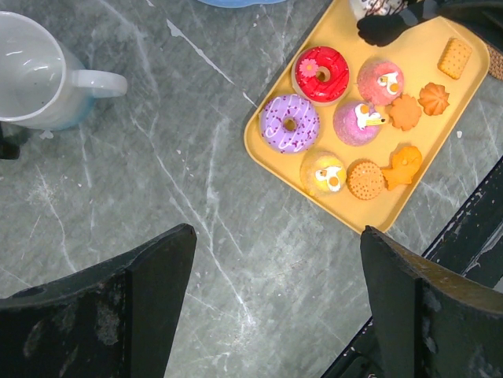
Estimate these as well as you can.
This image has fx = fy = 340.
> Suppose you drive the end effector forward by 9 centimetres. Would you still come up short of the white mug located at [12, 67]?
Options: Yes | No
Yes
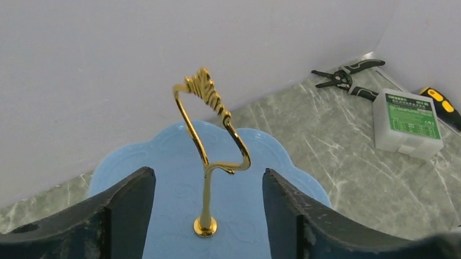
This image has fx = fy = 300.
> Suppose you drive the end effector forward by 10 centimetres. Would you still come up short of the small green-labelled box located at [408, 122]?
Options: Yes | No
Yes
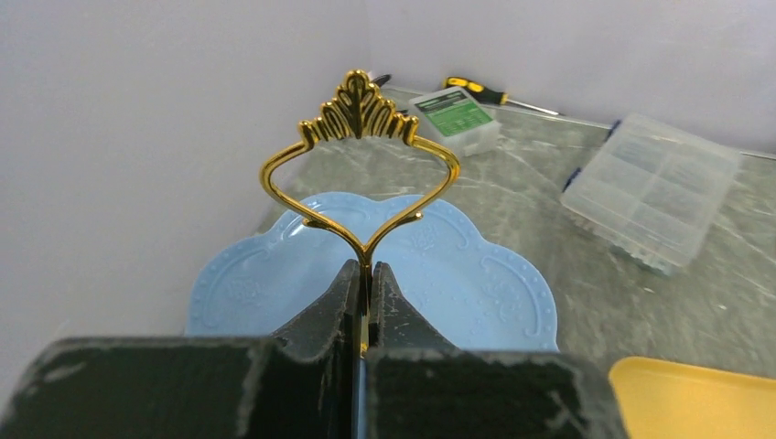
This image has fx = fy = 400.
> Suppose you drive the end effector forward by 3 centimetres. Would you still come up short of the light-blue stand located at [477, 283]?
Options: No | Yes
No
